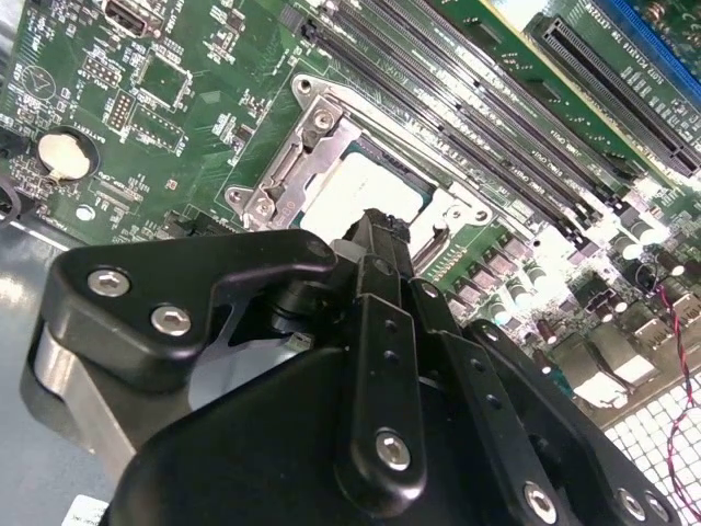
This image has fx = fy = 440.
[request] The point at (513, 490) or the point at (301, 55), farther from camera? Format: JSON
[reply] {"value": "point at (301, 55)"}
[request] Does the camera see the point at (309, 358) from a shorter distance than the point at (505, 298)? Format: JSON
[reply] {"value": true}
[request] distance camera the point at (54, 387)
(Unit: centimetres) Round it. Format: JSON
[reply] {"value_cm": 7}
[request] Based on this photo, what's the distance between the point at (301, 55) and the point at (54, 387) (centimetres)? Round it. Format: JSON
[reply] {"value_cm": 14}
[request] For the point at (473, 247) and the point at (203, 305), which is farther from the camera? Format: JSON
[reply] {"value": "point at (473, 247)"}
[request] Please compute the straight-line distance between the point at (473, 247) and the point at (505, 298). (Unit: centimetres) Round it. Format: JSON
[reply] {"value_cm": 4}
